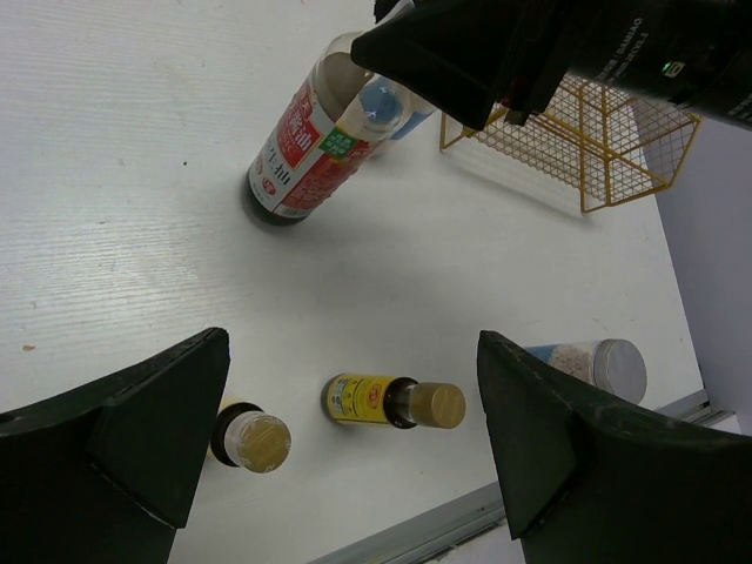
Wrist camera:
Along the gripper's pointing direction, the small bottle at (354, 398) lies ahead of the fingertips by 7.8 cm.
